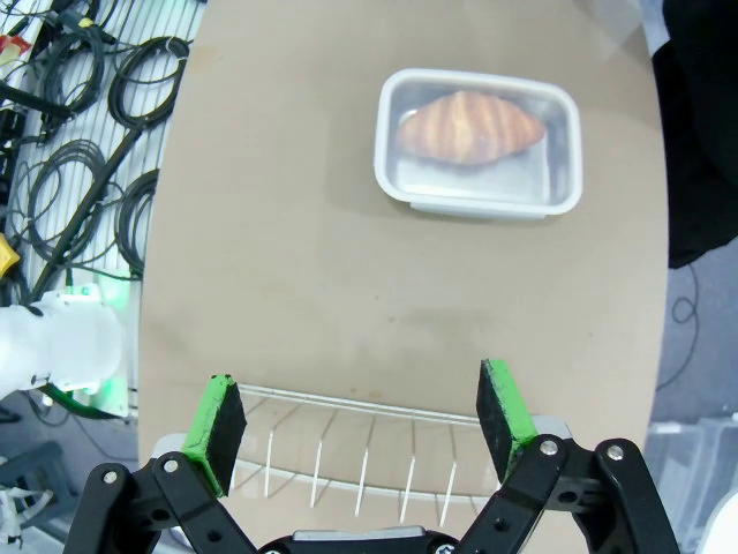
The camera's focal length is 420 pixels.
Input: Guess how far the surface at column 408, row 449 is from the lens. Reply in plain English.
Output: The depth of the surface at column 408, row 449 is 408 millimetres.
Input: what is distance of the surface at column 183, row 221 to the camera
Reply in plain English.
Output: The distance from the camera to the surface at column 183, row 221 is 461 millimetres.
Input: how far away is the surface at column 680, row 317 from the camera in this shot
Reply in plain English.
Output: The estimated depth of the surface at column 680, row 317 from the camera is 1160 millimetres.
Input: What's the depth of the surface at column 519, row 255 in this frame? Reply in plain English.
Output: From the lens, the surface at column 519, row 255 is about 408 millimetres away.
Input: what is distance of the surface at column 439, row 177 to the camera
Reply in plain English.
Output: The distance between the lens and the surface at column 439, row 177 is 425 millimetres.
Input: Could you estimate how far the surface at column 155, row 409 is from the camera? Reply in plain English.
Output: Measured from the camera, the surface at column 155, row 409 is 446 millimetres away.
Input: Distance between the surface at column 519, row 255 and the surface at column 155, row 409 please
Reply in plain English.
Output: In the real scene, the surface at column 519, row 255 and the surface at column 155, row 409 are separated by 451 millimetres, point to point.
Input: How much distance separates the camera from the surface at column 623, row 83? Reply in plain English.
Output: The surface at column 623, row 83 has a depth from the camera of 407 millimetres.
